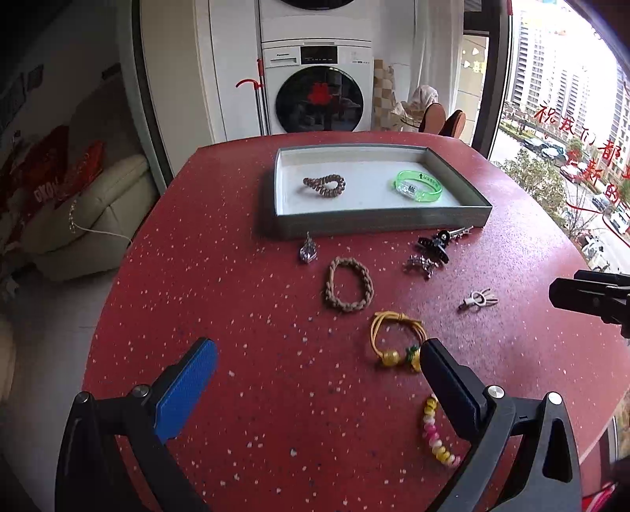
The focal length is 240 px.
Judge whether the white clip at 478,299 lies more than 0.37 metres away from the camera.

No

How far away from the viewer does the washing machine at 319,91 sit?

Approx. 1.068 metres

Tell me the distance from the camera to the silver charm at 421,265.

Approx. 0.240 metres

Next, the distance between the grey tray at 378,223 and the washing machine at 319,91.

Approx. 1.217 metres

